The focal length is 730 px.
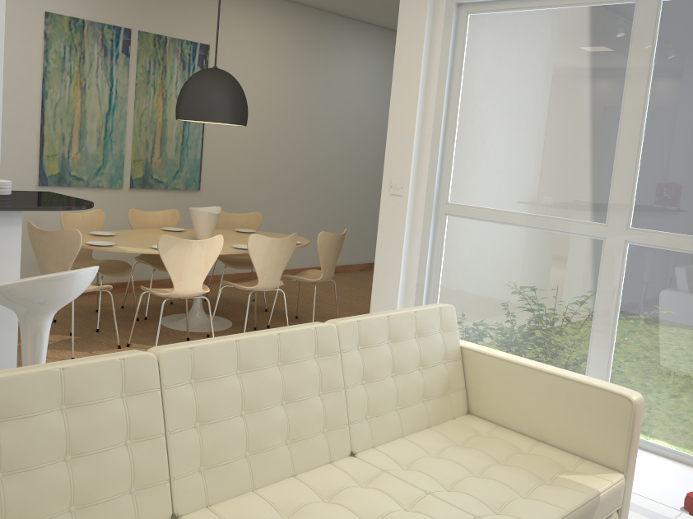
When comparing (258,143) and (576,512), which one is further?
(258,143)

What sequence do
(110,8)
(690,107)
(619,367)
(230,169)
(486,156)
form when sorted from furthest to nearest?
1. (230,169)
2. (110,8)
3. (486,156)
4. (619,367)
5. (690,107)

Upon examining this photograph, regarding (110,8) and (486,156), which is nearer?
(486,156)

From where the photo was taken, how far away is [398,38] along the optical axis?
5206 millimetres

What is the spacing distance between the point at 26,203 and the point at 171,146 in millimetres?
4157

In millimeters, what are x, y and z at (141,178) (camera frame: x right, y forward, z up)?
(-2017, 7106, 801)

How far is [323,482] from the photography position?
2505 millimetres

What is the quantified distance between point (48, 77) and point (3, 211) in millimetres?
3572

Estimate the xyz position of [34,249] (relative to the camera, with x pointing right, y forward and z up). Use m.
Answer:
(-2.17, 5.03, 0.07)

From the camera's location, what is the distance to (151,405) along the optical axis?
7.08 ft

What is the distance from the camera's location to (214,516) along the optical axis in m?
2.21

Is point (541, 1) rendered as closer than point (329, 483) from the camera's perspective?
No

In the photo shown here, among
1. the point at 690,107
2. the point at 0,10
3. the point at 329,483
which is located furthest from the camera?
the point at 690,107

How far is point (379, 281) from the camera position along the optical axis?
17.8ft

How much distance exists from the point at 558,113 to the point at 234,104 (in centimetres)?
257

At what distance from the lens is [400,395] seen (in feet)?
9.80

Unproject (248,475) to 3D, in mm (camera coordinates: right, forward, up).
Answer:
(-320, 2386, -703)

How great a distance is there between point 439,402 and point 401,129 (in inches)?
102

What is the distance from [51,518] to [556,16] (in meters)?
4.03

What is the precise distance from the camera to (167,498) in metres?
2.16

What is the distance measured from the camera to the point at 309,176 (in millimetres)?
8798

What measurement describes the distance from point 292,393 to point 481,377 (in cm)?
106

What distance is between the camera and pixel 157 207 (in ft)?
24.0
